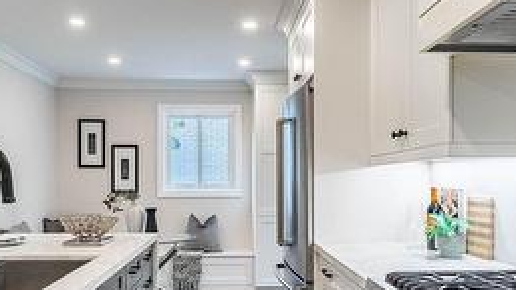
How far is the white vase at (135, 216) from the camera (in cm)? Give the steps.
Edges: (137, 200), (139, 233)
Physical size: about 24.8 cm
Size in pixels = sqrt((139 - 137)^2 + (233 - 200)^2) = 33 px
Focal length: about 510 px
Depth = focal length * physical size / size in pixels = 510 * 24.8 / 33 = 383.3 cm
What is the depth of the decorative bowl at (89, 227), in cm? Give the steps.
Edges: (60, 223), (118, 220)
Physical size: about 32.4 cm
Size in pixels = sqrt((118 - 60)^2 + (223 - 220)^2) = 58 px
Depth = focal length * physical size / size in pixels = 510 * 32.4 / 58 = 284.9 cm
